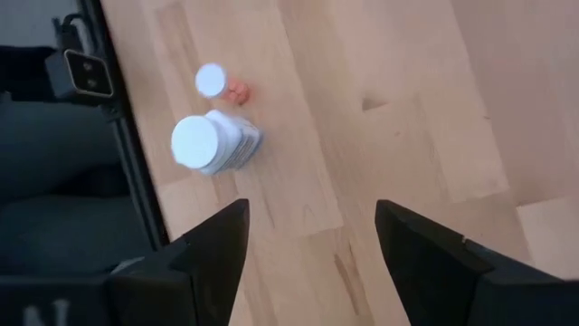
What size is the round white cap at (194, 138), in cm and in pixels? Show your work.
Real size ≈ 3.8 cm
Opposite edges: (194, 116), (194, 167)
Size in pixels = 167 − 116 = 51 px
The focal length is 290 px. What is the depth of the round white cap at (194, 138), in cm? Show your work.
Distance = focal length × real size ÷ size in pixels = 290 × 3.8 ÷ 51 = 21.6 cm
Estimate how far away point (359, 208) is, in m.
0.27
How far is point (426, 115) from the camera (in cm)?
25.6
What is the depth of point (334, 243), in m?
0.28
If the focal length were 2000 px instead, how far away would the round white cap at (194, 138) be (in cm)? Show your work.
Distance = focal length × real size ÷ size in pixels = 2000 × 3.8 ÷ 51 = 149.0 cm
